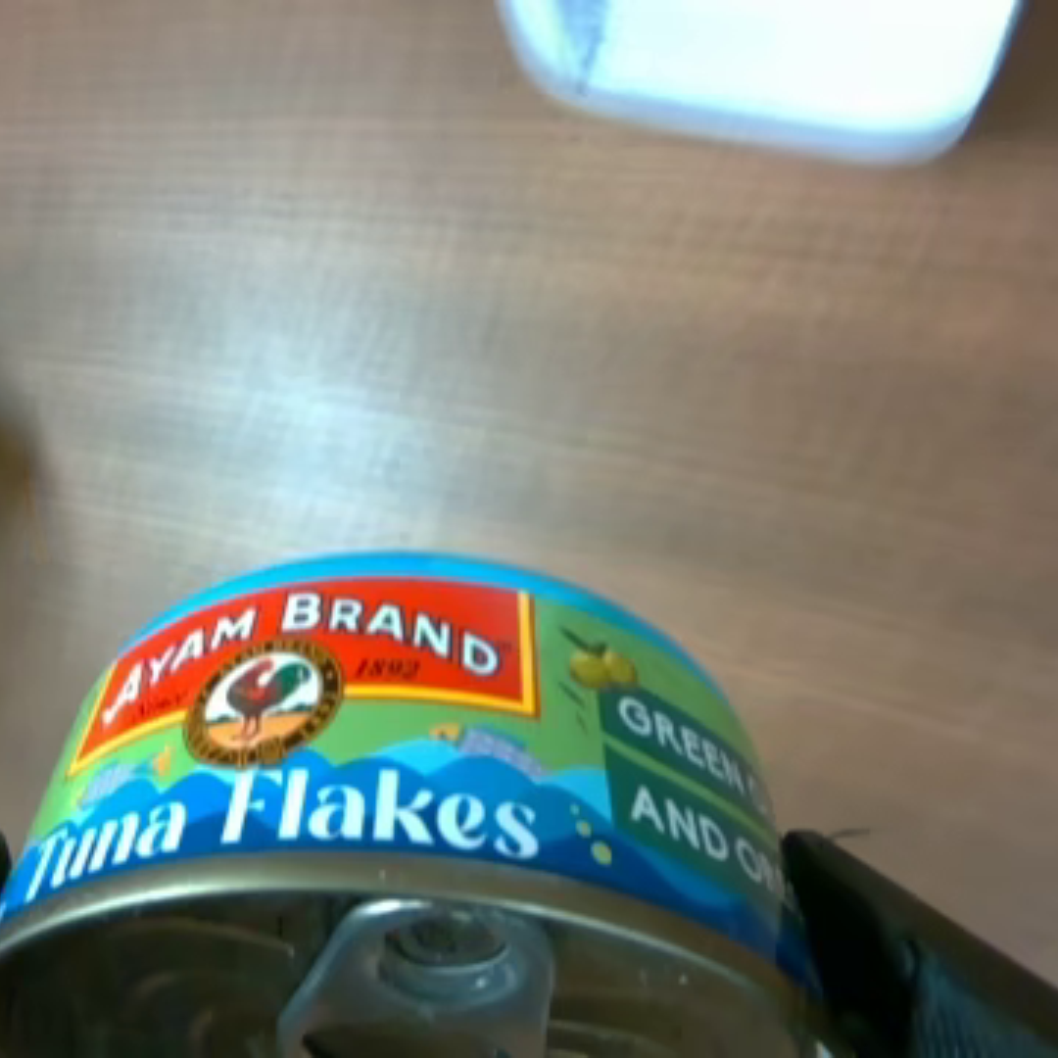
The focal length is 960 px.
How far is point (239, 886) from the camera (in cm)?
6.1
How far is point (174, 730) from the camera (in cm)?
7.4
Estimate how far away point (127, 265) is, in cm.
26.7
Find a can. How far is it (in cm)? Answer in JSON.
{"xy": [404, 841], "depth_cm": 6.2}
